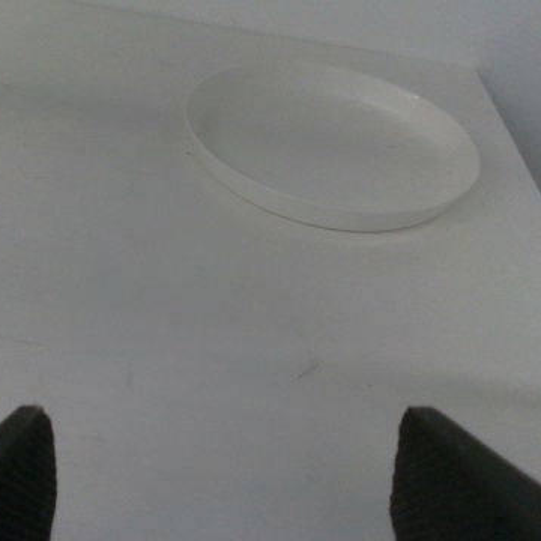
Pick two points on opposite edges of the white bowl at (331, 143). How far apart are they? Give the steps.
True size ≈ 18.0 cm
Edges: (187, 118), (477, 176)
Size in the image = √((477 − 187)² + (176 − 118)²) = 296 px
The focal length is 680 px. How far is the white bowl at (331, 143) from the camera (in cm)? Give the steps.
Depth = focal length × true size ÷ size in the image = 680 × 18.0 ÷ 296 = 41.4 cm
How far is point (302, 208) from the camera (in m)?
0.364
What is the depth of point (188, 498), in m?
0.234
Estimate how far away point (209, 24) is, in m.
0.592
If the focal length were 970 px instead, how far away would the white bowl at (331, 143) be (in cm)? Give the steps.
Depth = focal length × true size ÷ size in the image = 970 × 18.0 ÷ 296 = 59.0 cm
